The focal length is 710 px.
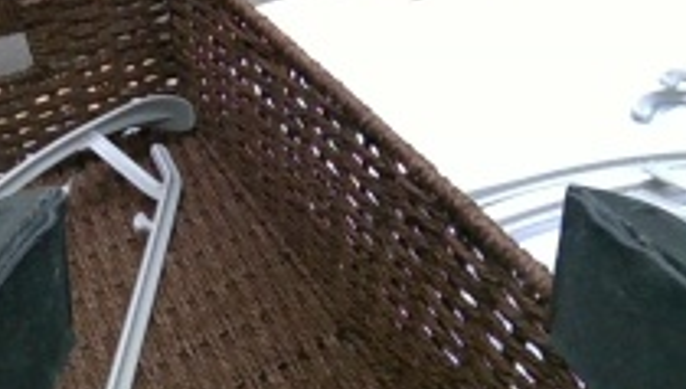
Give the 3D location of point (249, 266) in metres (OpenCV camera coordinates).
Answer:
(-0.046, 0.035, 0.341)

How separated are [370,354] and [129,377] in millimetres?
102

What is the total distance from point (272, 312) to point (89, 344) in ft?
0.27

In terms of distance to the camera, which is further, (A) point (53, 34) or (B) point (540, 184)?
(B) point (540, 184)

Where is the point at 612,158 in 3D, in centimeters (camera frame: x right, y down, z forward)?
(14.9, -2.0, 42.3)

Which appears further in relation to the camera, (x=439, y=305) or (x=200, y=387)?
(x=200, y=387)

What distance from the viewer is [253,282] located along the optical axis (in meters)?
0.34

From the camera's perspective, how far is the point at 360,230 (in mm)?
277

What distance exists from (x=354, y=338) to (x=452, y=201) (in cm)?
11.4

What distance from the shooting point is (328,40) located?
515 millimetres

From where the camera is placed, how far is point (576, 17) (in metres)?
0.54

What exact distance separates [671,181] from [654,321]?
33.6cm

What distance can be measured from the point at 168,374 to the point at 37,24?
0.19m

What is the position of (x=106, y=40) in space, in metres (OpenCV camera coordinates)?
(-0.128, -0.083, 0.368)

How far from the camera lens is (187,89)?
0.40 m

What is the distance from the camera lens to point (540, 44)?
1.688 feet

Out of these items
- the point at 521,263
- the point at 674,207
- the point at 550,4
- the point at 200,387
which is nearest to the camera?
the point at 521,263

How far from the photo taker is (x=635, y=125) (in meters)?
0.45

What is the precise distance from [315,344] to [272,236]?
0.216 feet

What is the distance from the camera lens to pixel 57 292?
9.2 centimetres

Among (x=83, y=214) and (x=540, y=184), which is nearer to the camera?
(x=83, y=214)

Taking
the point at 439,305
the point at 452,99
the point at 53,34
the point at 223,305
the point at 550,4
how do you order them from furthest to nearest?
1. the point at 550,4
2. the point at 452,99
3. the point at 53,34
4. the point at 223,305
5. the point at 439,305

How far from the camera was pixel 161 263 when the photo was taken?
1.104ft
